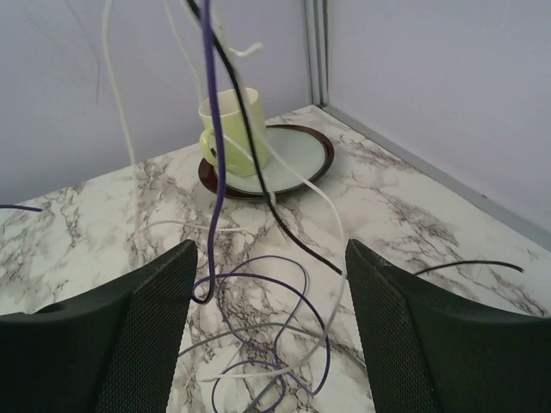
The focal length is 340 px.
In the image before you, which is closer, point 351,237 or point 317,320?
point 317,320

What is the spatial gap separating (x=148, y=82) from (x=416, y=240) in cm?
50.7

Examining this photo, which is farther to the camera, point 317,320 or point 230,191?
point 230,191

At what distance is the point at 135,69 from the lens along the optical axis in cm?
57.1

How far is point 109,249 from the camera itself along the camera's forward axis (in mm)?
437

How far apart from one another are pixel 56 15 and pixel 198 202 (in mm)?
346

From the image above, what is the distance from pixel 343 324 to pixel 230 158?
25.8 centimetres

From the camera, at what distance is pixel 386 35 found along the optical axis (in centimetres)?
50.8

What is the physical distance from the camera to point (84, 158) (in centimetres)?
61.0

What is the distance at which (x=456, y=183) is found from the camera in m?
0.456

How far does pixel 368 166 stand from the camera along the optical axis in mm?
499

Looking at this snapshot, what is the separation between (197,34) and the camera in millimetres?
582

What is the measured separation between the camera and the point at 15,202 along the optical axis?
597 mm

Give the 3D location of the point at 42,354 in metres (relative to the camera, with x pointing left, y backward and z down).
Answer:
(0.034, -0.048, 0.021)

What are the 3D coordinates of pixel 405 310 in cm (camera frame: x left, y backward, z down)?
(-2.9, -7.6, 2.3)

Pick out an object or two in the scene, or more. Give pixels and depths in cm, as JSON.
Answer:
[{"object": "yellow-green cup", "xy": [228, 116], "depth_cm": 41.3}, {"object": "brown-rimmed saucer", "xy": [297, 155], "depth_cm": 50.5}]

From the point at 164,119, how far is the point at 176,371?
60.2cm

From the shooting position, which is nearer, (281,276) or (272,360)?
(272,360)
